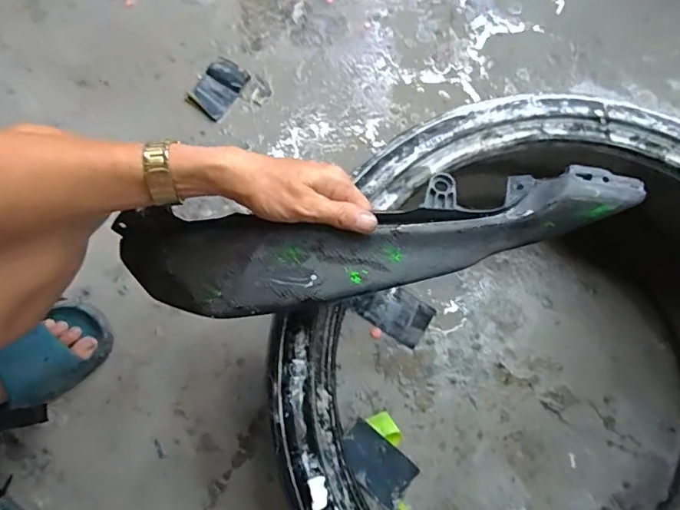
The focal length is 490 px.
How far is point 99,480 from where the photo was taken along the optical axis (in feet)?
2.172

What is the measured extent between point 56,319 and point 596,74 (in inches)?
37.11

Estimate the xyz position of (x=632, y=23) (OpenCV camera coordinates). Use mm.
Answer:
(513, -405, 853)

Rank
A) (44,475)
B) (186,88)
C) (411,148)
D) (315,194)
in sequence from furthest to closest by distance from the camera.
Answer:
(186,88) → (44,475) → (411,148) → (315,194)

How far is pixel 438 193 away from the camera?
15.94 inches

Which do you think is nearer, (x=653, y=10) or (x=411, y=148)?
(x=411, y=148)

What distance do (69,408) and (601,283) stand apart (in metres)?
0.794

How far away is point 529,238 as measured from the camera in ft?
1.340

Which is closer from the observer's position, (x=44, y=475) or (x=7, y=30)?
(x=44, y=475)

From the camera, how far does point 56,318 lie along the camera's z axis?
2.278 feet

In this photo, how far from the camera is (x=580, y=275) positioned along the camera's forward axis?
2.434 feet

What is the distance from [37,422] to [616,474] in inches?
31.13

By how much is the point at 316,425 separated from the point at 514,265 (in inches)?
17.47

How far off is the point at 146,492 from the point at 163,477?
28 mm

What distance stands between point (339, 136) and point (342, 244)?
446 millimetres

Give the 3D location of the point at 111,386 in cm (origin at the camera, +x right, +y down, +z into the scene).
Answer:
(-32.7, 18.9, 69.7)

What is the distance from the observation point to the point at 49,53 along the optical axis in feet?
2.661

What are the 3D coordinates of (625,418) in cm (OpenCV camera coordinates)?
(41.1, 23.4, 69.9)

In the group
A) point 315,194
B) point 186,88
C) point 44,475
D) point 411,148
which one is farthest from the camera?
point 186,88

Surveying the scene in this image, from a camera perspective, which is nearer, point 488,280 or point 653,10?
point 488,280

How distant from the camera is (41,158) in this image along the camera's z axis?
0.356m

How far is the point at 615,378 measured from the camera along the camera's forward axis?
71.3 cm

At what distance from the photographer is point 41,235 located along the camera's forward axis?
15.59 inches
